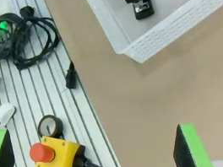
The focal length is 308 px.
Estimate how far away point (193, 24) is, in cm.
45.4
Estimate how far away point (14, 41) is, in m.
0.838
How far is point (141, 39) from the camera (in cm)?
41.7
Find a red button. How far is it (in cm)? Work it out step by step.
Position in the image: (38, 153)
Endpoints: (29, 152), (54, 152)
Size in pixels = 54 - 29 = 25 px
Physical size ~ 4.8 cm
Distance = focal length * physical size / size in pixels = 308 * 4.8 / 25 = 59.1 cm
